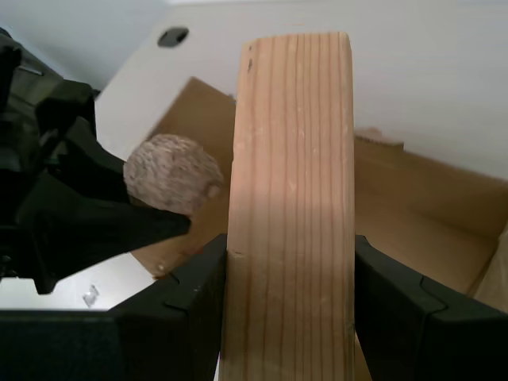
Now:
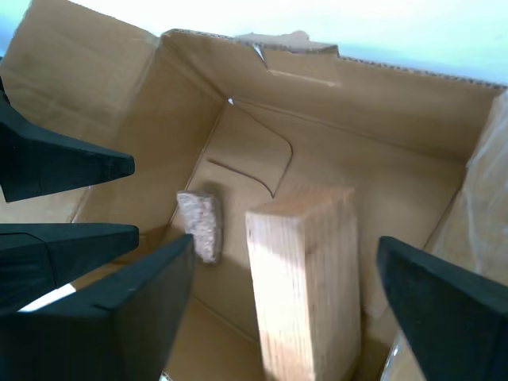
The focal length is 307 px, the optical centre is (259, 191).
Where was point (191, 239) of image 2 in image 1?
on the gripper
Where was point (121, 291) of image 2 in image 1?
on the gripper
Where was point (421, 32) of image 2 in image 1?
[460, 130]
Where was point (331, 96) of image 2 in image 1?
[387, 173]
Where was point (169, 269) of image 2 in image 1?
on the gripper
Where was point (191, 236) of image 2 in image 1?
on the gripper
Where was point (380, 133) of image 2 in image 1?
[423, 206]
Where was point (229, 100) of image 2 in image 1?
hidden
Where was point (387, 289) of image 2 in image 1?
on the gripper
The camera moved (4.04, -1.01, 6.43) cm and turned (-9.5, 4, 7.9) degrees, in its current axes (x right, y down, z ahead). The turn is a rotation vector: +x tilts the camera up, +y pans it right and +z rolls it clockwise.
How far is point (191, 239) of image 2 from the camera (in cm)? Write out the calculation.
In image 1: it moves with the camera, so can't triangulate
Depth ≈ 10.3 cm
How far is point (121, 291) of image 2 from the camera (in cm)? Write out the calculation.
In image 1: it moves with the camera, so can't triangulate
Depth ≈ 6.4 cm
